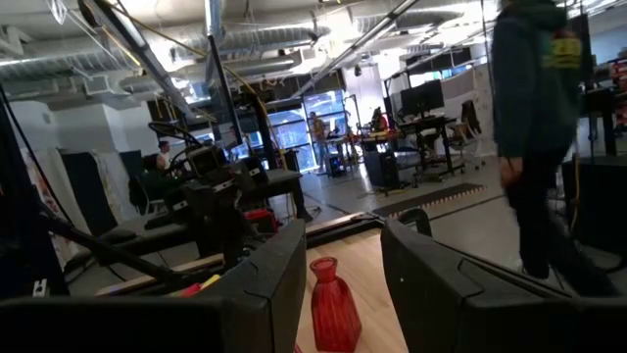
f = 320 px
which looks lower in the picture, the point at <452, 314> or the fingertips the point at <452, 314>
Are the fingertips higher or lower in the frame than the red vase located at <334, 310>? higher
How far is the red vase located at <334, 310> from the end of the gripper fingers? 0.318m
